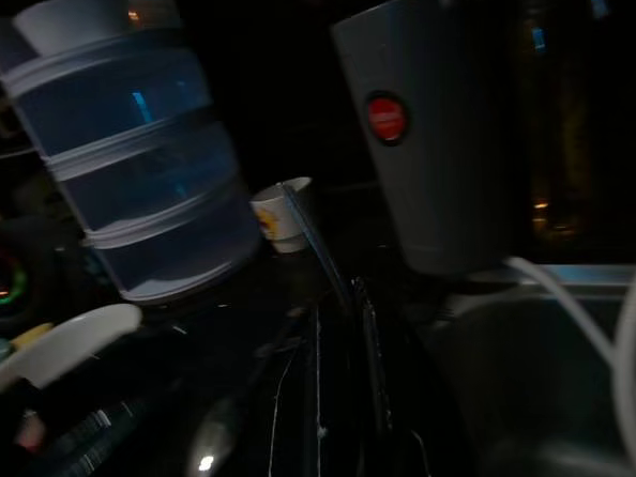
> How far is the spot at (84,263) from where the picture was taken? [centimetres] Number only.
61.4
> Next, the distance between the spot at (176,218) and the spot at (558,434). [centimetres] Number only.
47.9
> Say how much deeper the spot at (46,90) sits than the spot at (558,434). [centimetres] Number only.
6.4
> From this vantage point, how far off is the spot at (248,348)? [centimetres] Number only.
39.0
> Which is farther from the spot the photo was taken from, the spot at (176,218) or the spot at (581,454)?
spot at (176,218)
